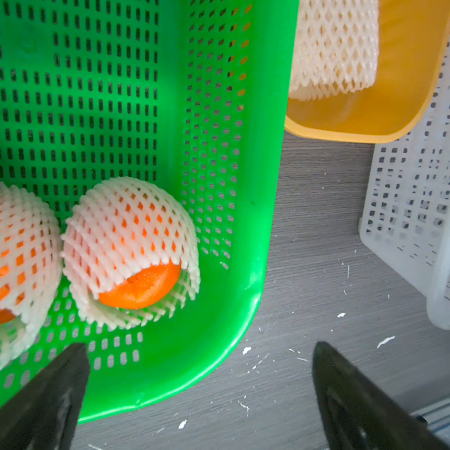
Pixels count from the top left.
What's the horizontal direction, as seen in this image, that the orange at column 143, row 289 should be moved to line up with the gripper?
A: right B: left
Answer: A
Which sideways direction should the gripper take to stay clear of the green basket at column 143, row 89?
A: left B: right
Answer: B
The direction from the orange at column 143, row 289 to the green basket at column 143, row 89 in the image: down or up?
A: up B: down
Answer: A
